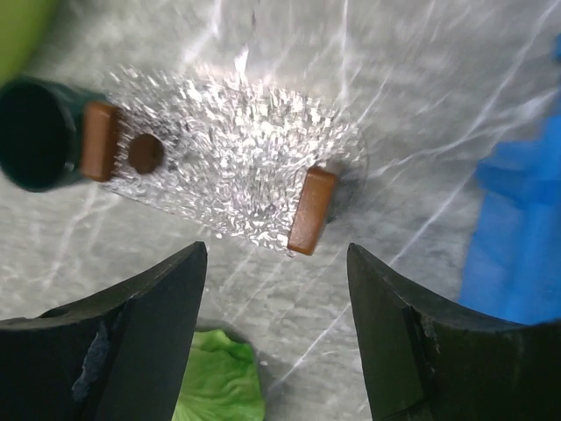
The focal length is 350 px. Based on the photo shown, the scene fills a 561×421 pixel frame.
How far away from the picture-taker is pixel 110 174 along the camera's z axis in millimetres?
270

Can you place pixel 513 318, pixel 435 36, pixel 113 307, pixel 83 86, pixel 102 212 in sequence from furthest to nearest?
pixel 102 212 → pixel 83 86 → pixel 435 36 → pixel 513 318 → pixel 113 307

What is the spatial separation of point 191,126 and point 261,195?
93 millimetres

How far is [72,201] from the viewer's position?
0.38 m

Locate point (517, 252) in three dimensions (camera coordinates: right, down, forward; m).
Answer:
(0.119, 0.023, 0.176)

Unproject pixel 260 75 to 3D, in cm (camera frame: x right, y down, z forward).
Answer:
(-2.3, -11.6, 30.0)

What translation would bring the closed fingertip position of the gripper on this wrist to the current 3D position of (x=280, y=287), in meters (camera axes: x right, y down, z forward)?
(-0.001, 0.058, 0.188)

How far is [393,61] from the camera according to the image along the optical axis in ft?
0.89

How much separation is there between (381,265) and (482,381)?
0.211 ft

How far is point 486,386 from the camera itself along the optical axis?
1.98 inches

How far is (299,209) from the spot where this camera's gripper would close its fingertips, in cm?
8.3

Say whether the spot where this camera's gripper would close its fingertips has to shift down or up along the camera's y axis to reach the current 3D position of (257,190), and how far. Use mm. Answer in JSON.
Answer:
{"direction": "up", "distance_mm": 35}

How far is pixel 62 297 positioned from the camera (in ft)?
1.35

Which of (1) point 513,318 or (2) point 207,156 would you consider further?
(2) point 207,156

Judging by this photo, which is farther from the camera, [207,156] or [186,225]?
[186,225]

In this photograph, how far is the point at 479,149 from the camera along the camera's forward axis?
0.27 m

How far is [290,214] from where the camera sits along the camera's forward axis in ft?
1.05

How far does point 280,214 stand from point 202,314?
14.3 cm

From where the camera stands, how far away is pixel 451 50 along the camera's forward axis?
26.1 cm

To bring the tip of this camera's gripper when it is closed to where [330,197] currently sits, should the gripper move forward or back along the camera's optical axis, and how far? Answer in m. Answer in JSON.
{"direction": "forward", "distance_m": 0.076}

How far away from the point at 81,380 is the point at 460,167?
0.28m

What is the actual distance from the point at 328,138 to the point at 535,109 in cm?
15.7

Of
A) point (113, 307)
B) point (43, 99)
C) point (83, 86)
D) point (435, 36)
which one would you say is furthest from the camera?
point (83, 86)

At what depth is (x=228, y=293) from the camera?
1.157ft

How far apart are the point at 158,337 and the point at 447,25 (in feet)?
0.94

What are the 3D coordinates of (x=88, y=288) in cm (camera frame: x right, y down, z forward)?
(-23.1, 9.3, 39.8)

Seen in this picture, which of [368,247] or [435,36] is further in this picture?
[368,247]
